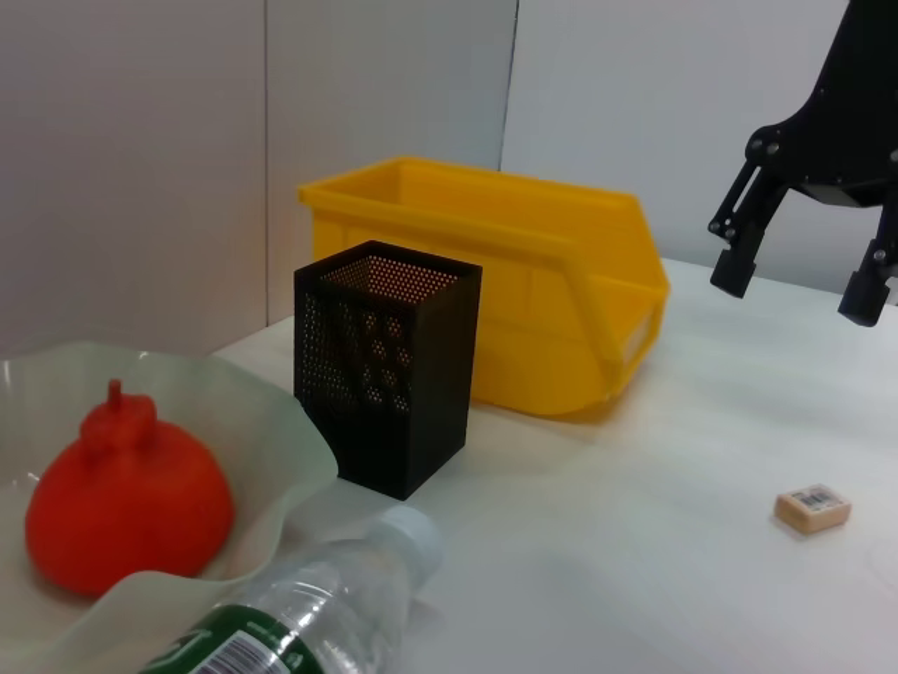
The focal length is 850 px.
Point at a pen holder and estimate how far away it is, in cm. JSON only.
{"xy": [386, 365], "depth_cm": 41.0}
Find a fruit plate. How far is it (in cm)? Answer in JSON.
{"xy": [282, 437], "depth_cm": 39.8}
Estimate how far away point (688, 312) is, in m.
0.726
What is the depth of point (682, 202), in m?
0.876
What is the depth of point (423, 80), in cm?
74.4
